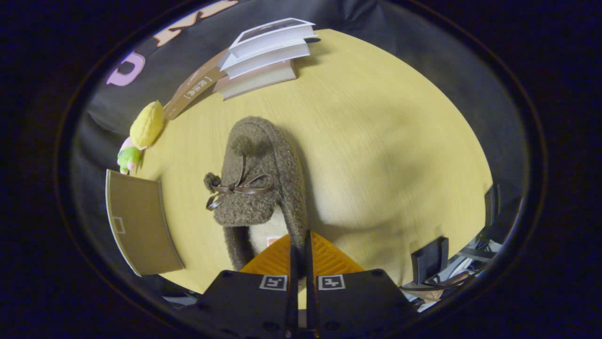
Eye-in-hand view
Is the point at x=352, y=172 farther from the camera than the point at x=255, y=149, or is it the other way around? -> the point at x=352, y=172
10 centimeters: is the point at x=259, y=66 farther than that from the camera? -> yes
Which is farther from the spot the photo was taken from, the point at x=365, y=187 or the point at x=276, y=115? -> the point at x=276, y=115
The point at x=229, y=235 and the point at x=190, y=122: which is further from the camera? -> the point at x=190, y=122
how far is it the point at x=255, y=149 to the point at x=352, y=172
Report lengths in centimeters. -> roughly 11.9 centimeters
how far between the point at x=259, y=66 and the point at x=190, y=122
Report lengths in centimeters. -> roughly 23.4 centimeters
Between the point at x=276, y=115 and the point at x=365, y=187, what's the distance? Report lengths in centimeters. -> roughly 18.5 centimeters
